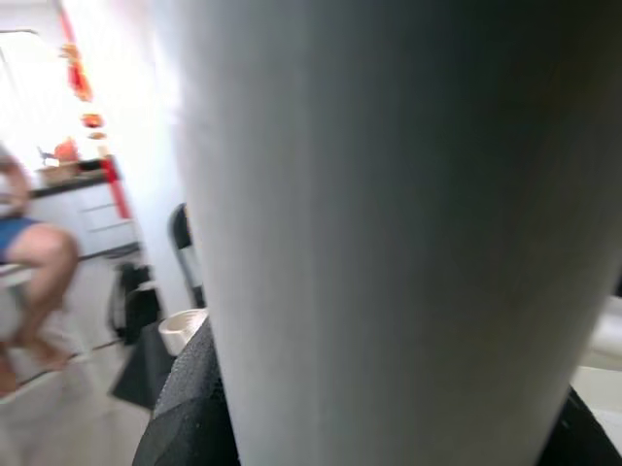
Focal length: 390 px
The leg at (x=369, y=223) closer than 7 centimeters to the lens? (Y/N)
Y
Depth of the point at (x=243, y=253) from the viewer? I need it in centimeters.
About 5.2 centimeters from the camera.
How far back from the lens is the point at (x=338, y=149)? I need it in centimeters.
Its depth is about 4.3 centimeters.
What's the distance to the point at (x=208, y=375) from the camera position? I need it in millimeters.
It's roughly 65 millimeters from the lens.
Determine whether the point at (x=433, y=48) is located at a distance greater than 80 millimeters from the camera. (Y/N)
N
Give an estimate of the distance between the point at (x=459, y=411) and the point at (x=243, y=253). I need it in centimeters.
~3.8 centimeters
